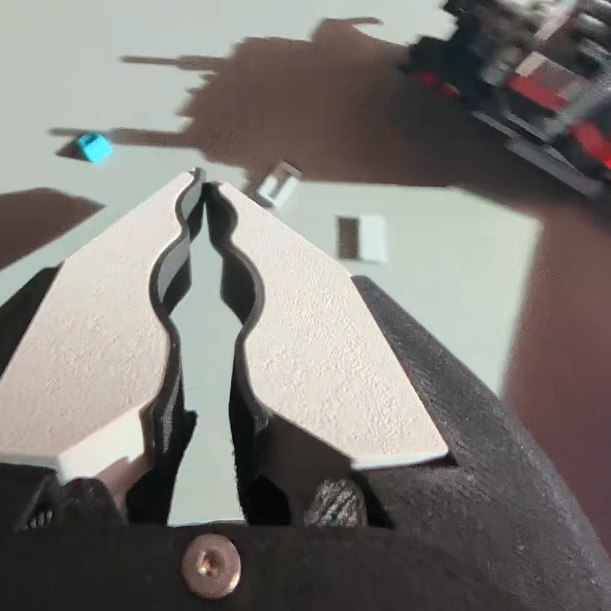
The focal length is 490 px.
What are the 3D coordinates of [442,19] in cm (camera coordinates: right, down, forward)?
(5.4, -11.5, 19.5)

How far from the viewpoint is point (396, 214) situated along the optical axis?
0.588ft

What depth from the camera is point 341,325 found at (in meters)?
0.09

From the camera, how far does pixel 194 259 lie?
0.530ft

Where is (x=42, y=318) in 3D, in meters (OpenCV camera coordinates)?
(-0.045, 0.002, 0.079)

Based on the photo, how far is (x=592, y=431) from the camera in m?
0.18

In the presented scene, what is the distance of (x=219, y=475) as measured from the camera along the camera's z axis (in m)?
0.15

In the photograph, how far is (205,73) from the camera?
0.563ft

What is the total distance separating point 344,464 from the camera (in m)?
0.07

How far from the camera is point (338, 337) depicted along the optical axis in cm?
8.7

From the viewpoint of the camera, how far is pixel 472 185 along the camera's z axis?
18.7cm
